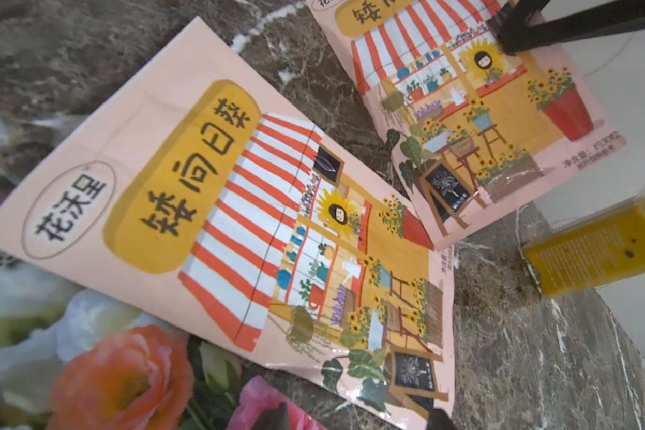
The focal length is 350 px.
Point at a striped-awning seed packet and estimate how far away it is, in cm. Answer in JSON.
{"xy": [199, 205], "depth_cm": 12.2}
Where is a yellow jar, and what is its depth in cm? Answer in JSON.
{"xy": [634, 237], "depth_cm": 22.1}
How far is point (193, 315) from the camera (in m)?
0.11
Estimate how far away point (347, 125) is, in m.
0.20
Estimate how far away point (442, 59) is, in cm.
20.6
